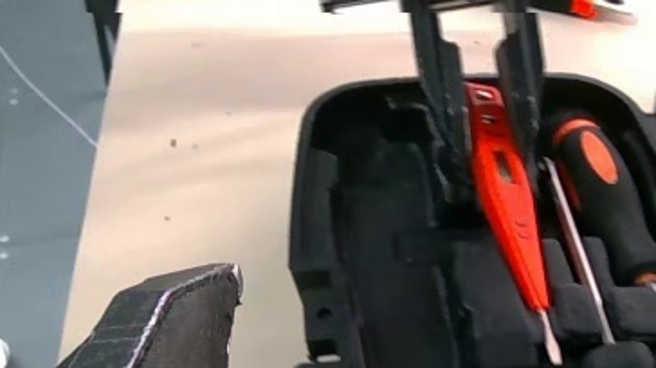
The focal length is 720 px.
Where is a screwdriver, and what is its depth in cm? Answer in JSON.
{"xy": [496, 161], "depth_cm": 26.1}
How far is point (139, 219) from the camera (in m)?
0.276
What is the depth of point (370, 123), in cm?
29.6
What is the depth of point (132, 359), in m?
0.066
